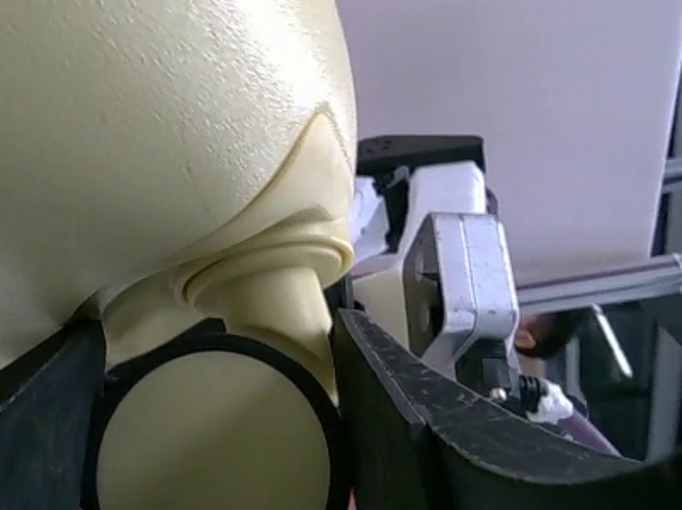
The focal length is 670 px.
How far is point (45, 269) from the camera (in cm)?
12.6
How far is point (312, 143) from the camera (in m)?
0.128
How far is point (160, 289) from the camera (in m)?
0.149
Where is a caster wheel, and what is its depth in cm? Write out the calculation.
Position in the image: (215, 497)
Endpoints: (88, 459), (347, 497)
Size in pixels = sqrt((347 - 88)^2 + (497 - 459)^2) = 262 px
Actual size ≈ 5.0 cm
Distance from the camera = focal length * actual size / size in pixels = 670 * 5.0 / 262 = 12.8 cm
